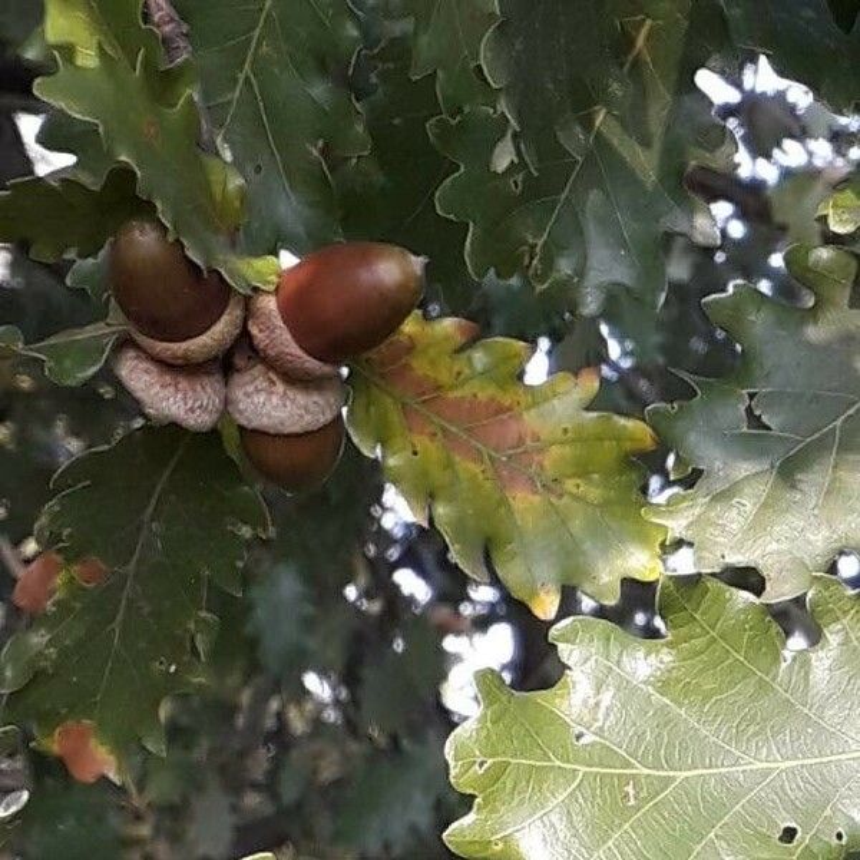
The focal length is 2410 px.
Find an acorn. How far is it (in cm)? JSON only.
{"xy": [336, 307], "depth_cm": 30.8}
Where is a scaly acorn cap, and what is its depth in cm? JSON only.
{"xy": [280, 399], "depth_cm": 31.4}
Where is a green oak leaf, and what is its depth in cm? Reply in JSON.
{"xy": [508, 462], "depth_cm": 33.5}
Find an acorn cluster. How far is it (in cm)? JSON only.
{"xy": [257, 344], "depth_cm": 31.4}
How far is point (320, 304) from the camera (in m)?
0.31
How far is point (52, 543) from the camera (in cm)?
34.6
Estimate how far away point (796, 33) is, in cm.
35.3
